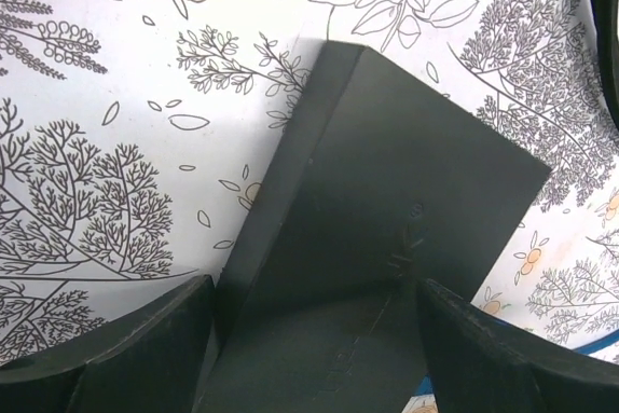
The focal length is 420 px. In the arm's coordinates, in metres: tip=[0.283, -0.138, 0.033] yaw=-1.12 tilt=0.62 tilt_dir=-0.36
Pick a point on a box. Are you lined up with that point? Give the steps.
Box: at (380, 234)
Going straight down, the gripper lands at: (313, 288)
Error right in the picture ≈ 0.021 m
Error up in the picture ≈ 0.020 m
Picture right, in the arm's axes = (cos(yaw), sin(yaw)) = (cos(-1.12), sin(-1.12)) = (0.436, -0.900)
Picture up, in the arm's axes = (-sin(yaw), cos(yaw)) = (0.900, 0.436)
Move = error right × picture right + error up × picture up = 0.021 × (0.436, -0.900) + 0.020 × (0.900, 0.436) = (0.027, -0.010) m
New position = tip + move = (0.283, -0.138) + (0.027, -0.010) = (0.310, -0.148) m
Distance to move = √(0.027² + (-0.010)²) = 0.029 m
Lined up (within 0.02 m)? 0.029 ≥ 0.02, so no
